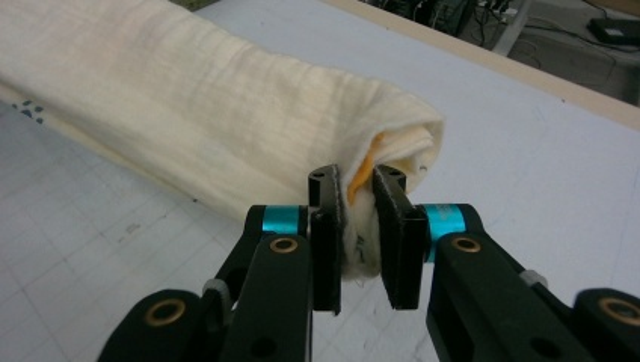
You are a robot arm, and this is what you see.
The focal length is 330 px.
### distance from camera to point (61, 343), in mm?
175 millimeters.

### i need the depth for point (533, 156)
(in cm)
26.7 centimeters.

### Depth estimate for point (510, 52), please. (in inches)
62.0 inches.

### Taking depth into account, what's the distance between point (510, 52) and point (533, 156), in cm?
162.2 centimeters.

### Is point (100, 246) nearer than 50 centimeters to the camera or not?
Yep.

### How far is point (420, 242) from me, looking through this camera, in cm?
7.7 centimeters.

